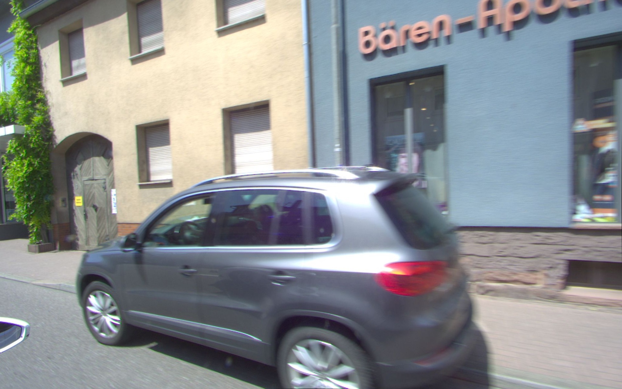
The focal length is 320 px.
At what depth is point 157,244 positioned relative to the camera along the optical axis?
295cm

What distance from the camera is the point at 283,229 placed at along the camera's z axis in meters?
2.28

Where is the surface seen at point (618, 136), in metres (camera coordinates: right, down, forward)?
(3.80, -0.76, 3.93)

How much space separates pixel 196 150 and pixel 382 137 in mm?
3640

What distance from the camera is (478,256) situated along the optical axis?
4259 mm

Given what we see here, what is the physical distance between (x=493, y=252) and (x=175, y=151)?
6.02 m

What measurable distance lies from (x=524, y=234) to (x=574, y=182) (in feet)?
2.79

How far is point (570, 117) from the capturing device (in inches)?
147

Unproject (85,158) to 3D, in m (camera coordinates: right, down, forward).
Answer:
(-6.05, -1.08, 8.53)

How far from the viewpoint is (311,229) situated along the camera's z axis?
2141mm

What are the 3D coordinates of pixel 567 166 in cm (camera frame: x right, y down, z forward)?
(305, -38, 379)

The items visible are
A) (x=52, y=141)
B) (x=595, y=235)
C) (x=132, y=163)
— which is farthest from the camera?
(x=52, y=141)

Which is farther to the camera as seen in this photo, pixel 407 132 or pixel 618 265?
pixel 407 132

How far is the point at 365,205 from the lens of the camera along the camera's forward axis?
6.81 feet

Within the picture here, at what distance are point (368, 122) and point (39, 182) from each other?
29.4 ft

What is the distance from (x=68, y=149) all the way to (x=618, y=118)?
11703 millimetres

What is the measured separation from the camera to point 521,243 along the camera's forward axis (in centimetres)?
407

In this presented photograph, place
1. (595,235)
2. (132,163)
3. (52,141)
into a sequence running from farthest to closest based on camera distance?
(52,141) → (132,163) → (595,235)

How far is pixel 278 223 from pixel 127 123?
6.61 m

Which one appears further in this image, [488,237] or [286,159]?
[286,159]

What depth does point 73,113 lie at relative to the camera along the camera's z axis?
26.8 feet

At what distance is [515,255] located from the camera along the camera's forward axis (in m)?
4.09

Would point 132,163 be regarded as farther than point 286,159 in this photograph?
Yes
